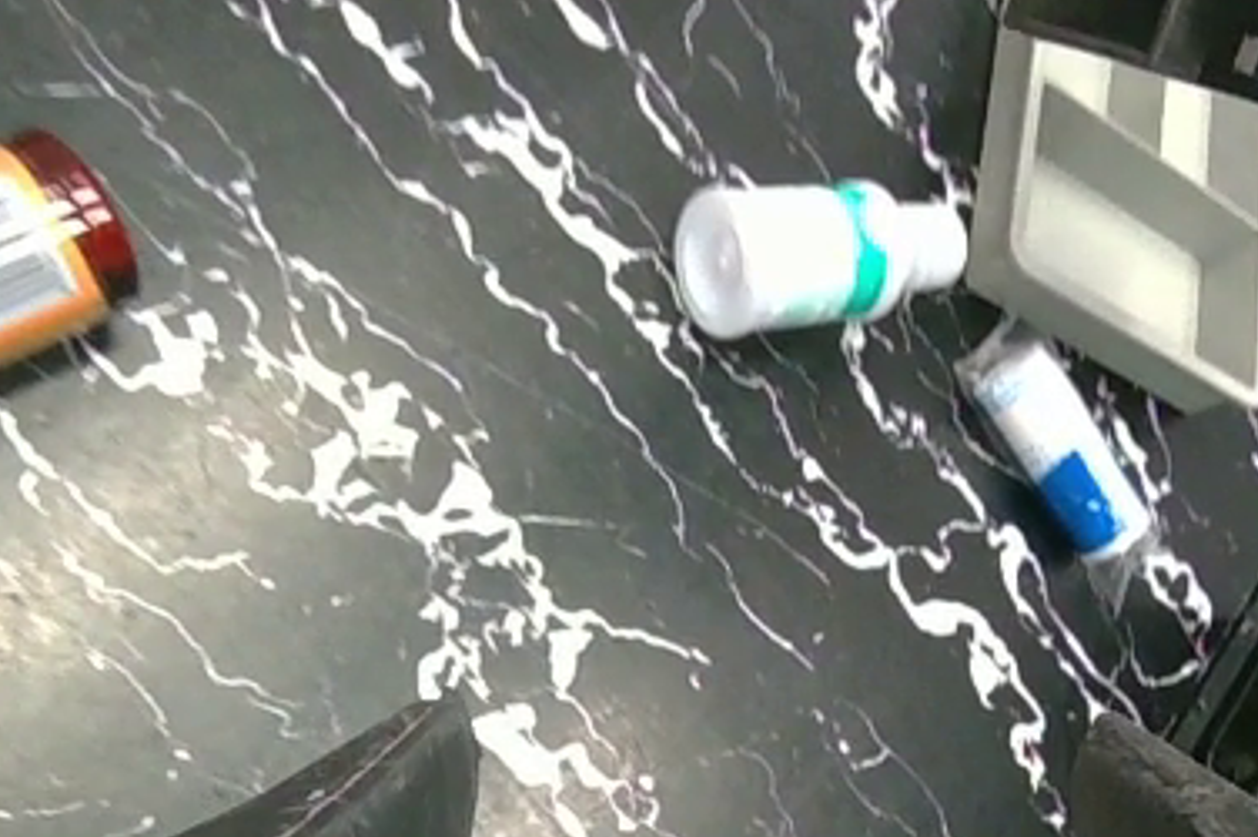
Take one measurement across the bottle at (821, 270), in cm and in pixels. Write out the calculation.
Actual span ≈ 4.1 cm
Edges: (818, 190), (824, 324)
Apparent span = √((824 − 818)² + (324 − 190)²) = 134 px
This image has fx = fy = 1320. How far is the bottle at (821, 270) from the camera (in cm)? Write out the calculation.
Depth = focal length × actual span ÷ apparent span = 1320 × 4.1 ÷ 134 = 40.4 cm
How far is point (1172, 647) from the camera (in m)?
0.53
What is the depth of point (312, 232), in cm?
36.3
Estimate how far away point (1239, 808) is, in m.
0.11
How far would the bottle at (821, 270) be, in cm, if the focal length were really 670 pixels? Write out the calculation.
Depth = focal length × actual span ÷ apparent span = 670 × 4.1 ÷ 134 = 20.5 cm
